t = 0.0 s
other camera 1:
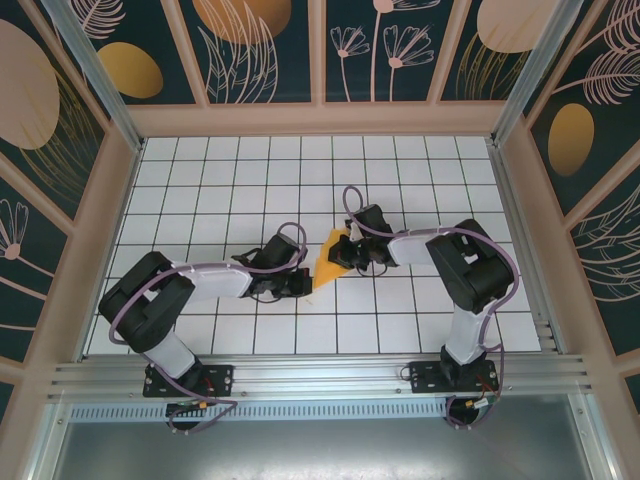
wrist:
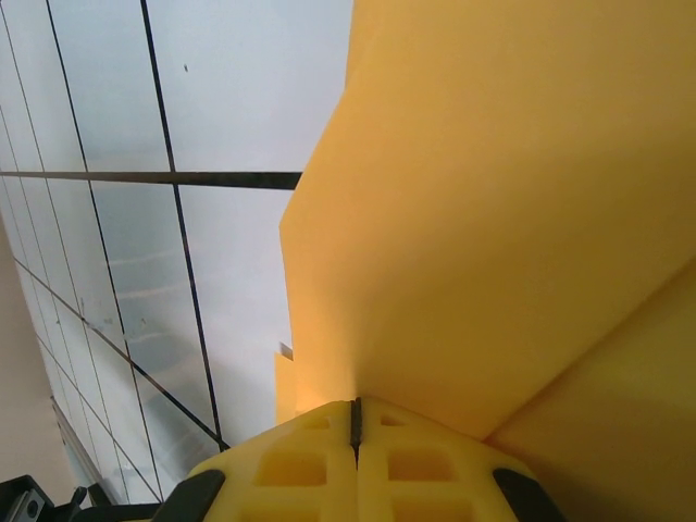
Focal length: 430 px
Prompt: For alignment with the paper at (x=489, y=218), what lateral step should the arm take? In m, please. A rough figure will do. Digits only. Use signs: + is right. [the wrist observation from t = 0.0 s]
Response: 0.02

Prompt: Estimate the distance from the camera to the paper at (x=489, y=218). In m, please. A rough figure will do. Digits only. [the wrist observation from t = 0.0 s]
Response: 0.06

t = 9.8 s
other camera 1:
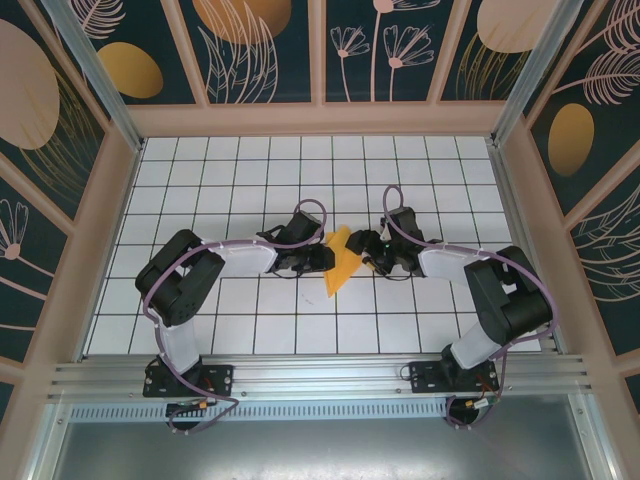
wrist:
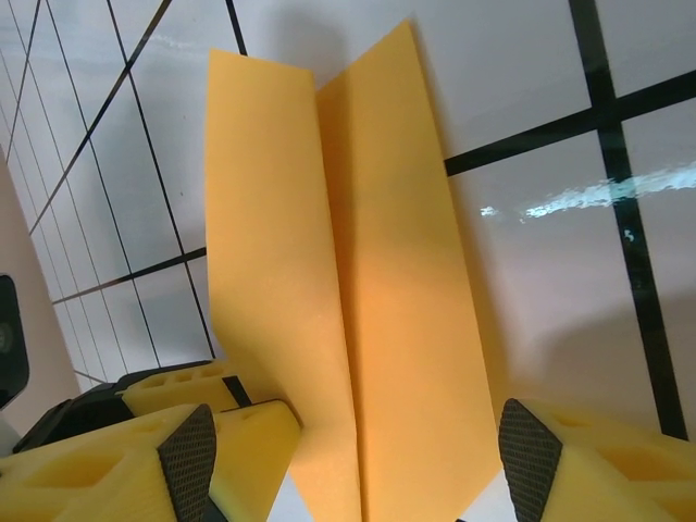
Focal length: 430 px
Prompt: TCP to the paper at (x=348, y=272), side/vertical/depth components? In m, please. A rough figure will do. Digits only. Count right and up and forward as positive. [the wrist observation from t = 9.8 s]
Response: [0.00, 0.01, 0.05]

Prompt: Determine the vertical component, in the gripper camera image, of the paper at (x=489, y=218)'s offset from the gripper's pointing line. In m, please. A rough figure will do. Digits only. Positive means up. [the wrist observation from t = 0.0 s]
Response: 0.05

